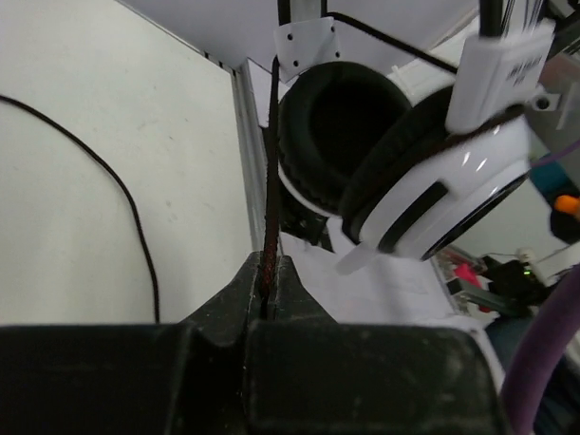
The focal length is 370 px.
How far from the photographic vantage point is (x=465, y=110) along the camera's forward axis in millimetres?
166

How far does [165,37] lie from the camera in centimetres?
55.5

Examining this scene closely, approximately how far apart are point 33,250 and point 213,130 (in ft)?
0.959

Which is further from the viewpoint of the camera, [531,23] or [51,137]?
[51,137]

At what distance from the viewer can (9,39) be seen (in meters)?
0.351

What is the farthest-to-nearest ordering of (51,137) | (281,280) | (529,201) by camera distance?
(529,201)
(51,137)
(281,280)

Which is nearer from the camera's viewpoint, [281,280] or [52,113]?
[281,280]

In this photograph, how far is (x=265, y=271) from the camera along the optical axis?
0.387 feet

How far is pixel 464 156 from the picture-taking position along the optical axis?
0.178 meters

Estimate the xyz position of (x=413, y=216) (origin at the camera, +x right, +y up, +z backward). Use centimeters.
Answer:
(6.6, 0.1, -20.1)

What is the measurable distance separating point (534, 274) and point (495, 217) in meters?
1.375

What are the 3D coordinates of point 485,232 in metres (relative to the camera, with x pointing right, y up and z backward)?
(1.162, -0.088, -2.216)

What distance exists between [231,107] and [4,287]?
41.0 centimetres

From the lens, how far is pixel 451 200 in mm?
189

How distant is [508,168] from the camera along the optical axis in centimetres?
18.2

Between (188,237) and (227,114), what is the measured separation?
25.4 cm

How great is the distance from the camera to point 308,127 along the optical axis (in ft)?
0.722

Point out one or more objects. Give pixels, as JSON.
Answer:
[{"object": "thin black cord", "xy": [270, 179]}]
